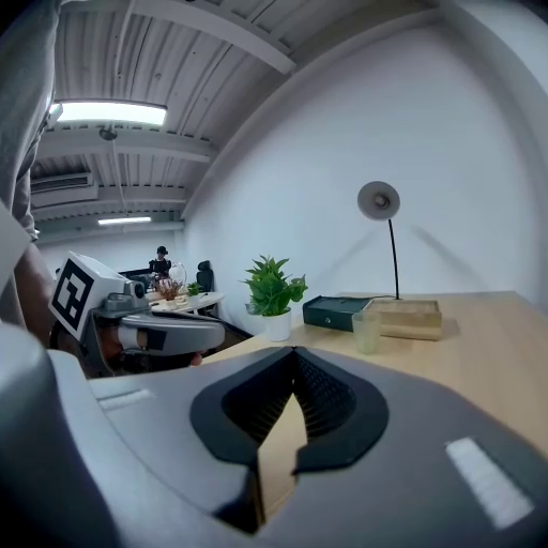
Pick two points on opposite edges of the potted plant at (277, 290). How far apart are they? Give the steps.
Actual span ≈ 25.3 cm
Edge pixels: (267, 257), (290, 330)
Span in pixels = √((290 - 267)² + (330 - 257)²) = 77 px
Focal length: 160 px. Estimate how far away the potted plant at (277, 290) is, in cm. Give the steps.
Distance from the camera = focal length · actual span / span in pixels = 160 · 25.3 / 77 = 52.6 cm
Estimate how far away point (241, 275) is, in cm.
186.5
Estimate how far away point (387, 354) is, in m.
0.336
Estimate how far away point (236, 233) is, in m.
1.813
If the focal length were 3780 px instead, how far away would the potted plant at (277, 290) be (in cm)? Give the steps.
Distance from the camera = focal length · actual span / span in pixels = 3780 · 25.3 / 77 = 1242.0 cm
